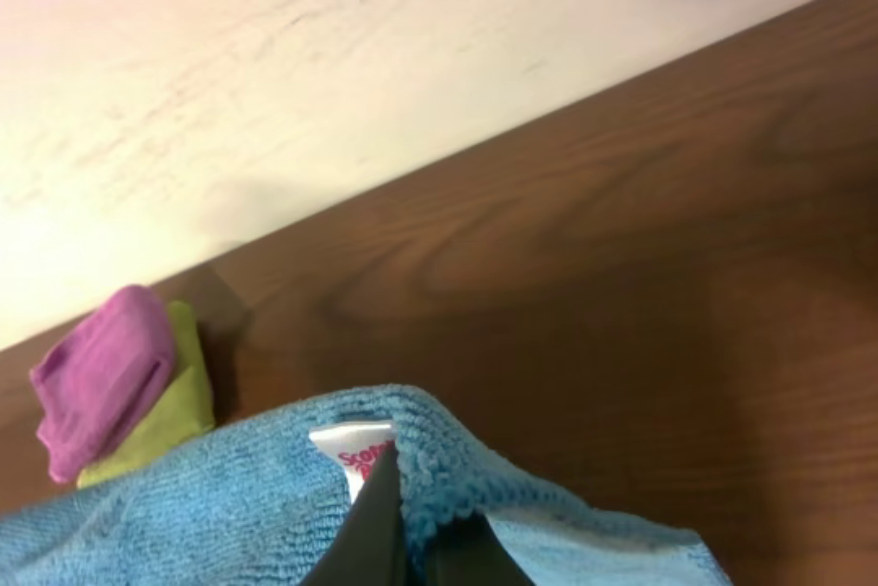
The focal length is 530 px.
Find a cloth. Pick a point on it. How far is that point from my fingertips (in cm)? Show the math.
Where the fingertips would meet: pixel (405, 484), depth ≈ 9.5 cm
Cloth: pixel (103, 373), depth ≈ 45.3 cm
Forward = object depth − fingertip depth = 45.3 − 9.5 = 35.8 cm
Right of the fingertips ≈ -26.2 cm
Down from the fingertips ≈ 3.7 cm
Distance = √(forward² + right² + down²) = √(35.8² + (-26.2)² + 3.7²) = 44.5 cm
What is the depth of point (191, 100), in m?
0.431
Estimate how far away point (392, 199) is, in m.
0.454
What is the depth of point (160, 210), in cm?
55.5
